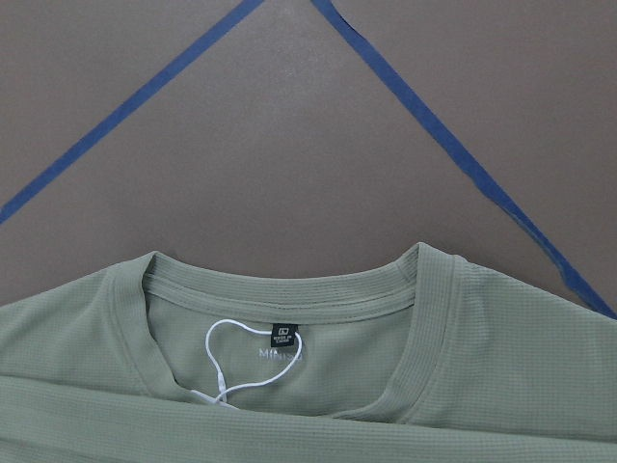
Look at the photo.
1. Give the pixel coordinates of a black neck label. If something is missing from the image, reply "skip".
(286, 336)
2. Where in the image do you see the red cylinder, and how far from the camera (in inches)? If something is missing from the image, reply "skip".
skip
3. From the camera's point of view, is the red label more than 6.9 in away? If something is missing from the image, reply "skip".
skip
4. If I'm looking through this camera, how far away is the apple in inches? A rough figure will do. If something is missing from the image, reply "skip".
skip
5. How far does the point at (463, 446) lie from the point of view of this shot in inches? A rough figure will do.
9
